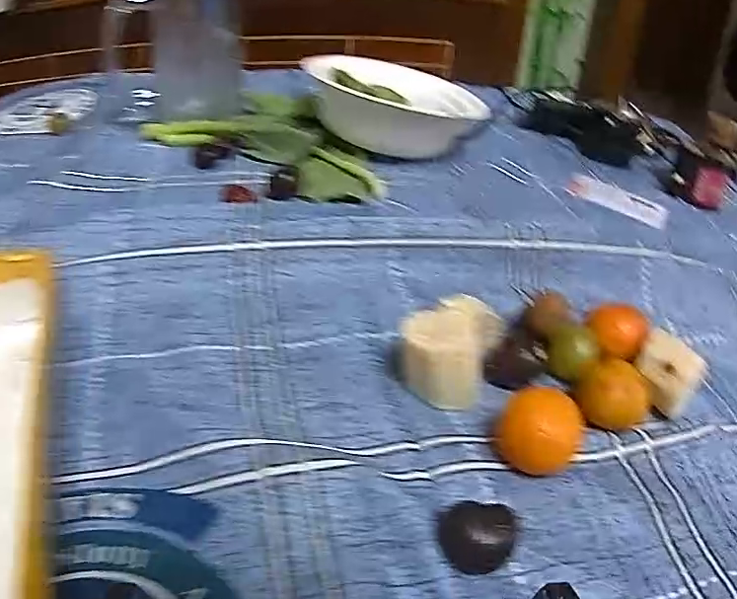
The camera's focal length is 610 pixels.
- Give the depth of point x=676, y=463 relative to the camera. Report lengths in m. Answer in JSON.
- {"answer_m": 0.242}
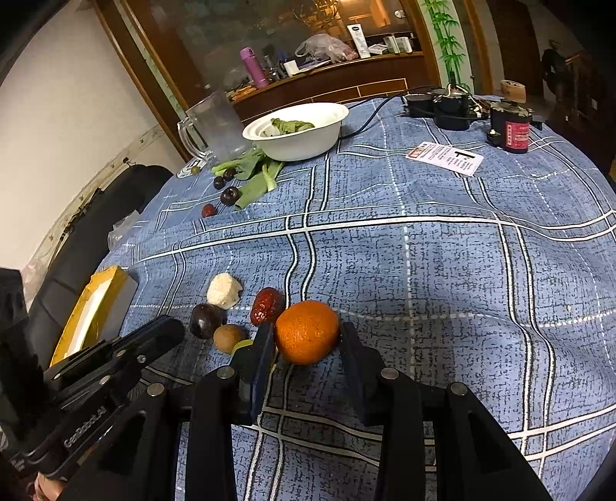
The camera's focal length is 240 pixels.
- Give the depth of point x=141, y=119 relative to the camera. Report lengths in m. Answer in JSON.
- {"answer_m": 1.134}
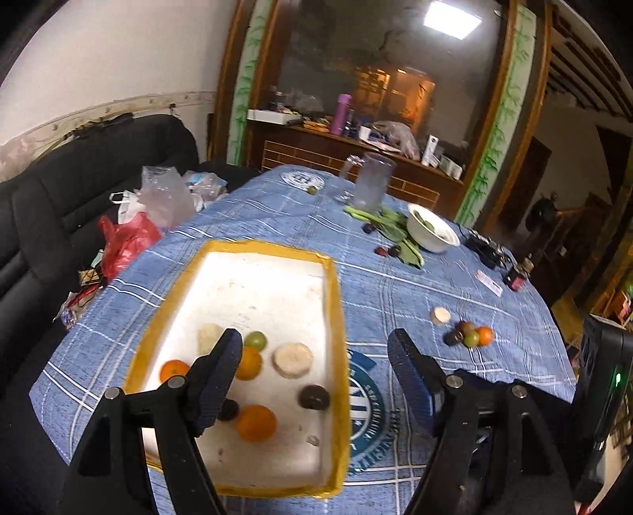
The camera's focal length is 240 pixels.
- Give the depth of point x=112, y=209 relative to the camera. Report lengths in m. Answer in JSON.
- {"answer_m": 0.662}
